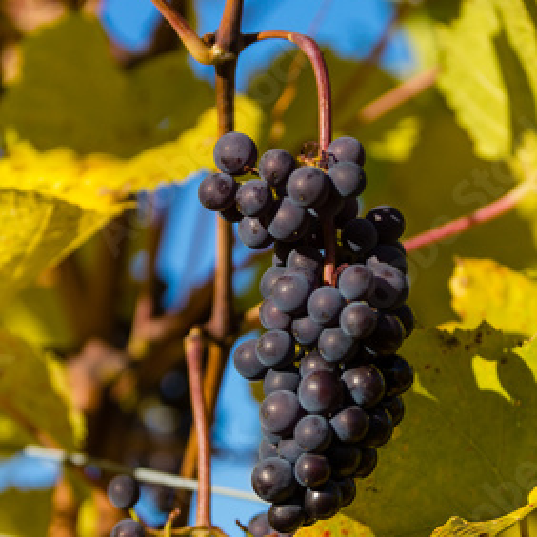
Input: How far off is the point at (482, 307) from whoever took this picture? No need to be exact.
Output: 603 mm
Input: checking depth order, the bunch of grapes located at (317, 322) or the green leaf located at (457, 461) nearer the camera?
Output: The bunch of grapes
Input: What's the z-distance of the brown stem located at (200, 423) from the camera? No need to be exact.
Output: 554 mm
Input: What's the distance between the green leaf located at (457, 461) and the bunch of grapes located at (317, 322)? No need to be exact.
Output: 100 mm
